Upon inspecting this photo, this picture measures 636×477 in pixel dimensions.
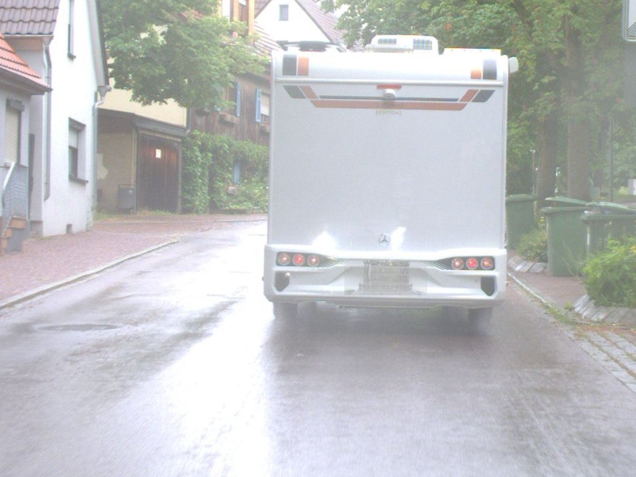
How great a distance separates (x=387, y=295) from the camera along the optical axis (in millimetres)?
18105

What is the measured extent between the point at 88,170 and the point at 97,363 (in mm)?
24570

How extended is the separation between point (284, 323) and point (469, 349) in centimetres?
168

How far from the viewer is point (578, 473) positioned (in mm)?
10118

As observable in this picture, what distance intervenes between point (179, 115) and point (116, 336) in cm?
4515

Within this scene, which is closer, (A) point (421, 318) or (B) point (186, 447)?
(B) point (186, 447)

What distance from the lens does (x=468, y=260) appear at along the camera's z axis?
18.1m

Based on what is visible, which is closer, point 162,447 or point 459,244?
point 162,447

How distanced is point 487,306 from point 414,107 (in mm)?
1900

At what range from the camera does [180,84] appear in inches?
2318

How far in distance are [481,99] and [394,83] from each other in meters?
0.80

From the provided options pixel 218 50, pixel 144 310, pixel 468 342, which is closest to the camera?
pixel 468 342

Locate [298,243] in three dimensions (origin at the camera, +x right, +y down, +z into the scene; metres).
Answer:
(-0.17, 0.04, 18.21)

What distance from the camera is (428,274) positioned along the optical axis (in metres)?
18.1

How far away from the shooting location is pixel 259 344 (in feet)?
59.3

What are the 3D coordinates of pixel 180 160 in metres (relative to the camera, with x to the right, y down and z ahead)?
(-4.15, -2.35, 60.97)

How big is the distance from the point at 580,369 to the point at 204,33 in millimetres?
39257

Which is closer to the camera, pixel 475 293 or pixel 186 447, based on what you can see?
pixel 186 447

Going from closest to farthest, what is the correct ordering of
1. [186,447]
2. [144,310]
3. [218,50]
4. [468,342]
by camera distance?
1. [186,447]
2. [468,342]
3. [144,310]
4. [218,50]

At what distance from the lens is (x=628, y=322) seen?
19.9 meters

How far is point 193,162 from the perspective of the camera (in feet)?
204

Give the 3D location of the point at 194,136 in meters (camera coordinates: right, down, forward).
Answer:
(-3.79, -3.10, 62.13)

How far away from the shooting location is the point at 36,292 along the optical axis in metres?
24.2
